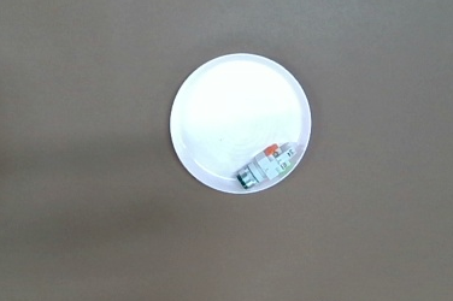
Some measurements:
The white plate is roughly 18.5 centimetres across.
From the viewpoint of this photo, the white plate is 62.1 centimetres away.
